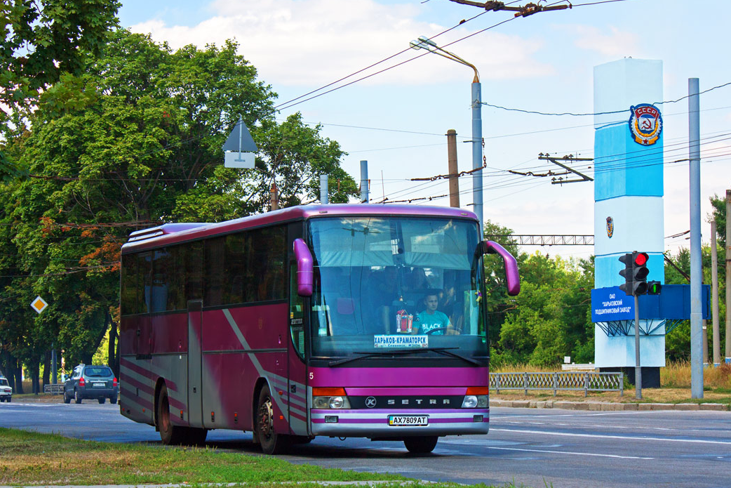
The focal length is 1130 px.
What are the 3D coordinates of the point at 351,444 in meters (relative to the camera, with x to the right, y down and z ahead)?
(-0.24, 3.36, 18.89)

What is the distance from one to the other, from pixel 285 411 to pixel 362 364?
4.55 ft

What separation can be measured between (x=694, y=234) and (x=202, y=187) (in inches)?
978

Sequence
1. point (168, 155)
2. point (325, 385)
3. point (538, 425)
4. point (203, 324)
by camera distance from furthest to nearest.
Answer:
point (168, 155), point (538, 425), point (203, 324), point (325, 385)

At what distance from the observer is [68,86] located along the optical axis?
15.1m

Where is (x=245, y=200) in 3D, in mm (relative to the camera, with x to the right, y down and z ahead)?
(-5267, -1904, 49280)

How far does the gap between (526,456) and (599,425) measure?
313 inches

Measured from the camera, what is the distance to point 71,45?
16.7m

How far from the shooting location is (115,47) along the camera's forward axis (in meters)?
50.9

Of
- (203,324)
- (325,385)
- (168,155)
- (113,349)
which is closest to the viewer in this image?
(325,385)

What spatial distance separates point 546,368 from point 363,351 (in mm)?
31835

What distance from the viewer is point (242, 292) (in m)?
16.7

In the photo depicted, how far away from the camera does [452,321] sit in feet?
49.8

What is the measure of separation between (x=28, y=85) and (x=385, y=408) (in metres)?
6.17

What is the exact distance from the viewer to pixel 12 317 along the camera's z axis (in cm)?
6742

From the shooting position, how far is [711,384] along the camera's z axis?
35.4 meters

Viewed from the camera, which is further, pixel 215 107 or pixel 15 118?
pixel 215 107

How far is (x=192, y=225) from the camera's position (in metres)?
19.2

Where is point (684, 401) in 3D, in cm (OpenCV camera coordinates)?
(859, 424, 3034)

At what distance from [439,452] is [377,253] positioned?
3223mm

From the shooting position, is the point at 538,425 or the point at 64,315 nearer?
the point at 538,425

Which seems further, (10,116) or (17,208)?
(17,208)

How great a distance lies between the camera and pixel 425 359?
14978mm
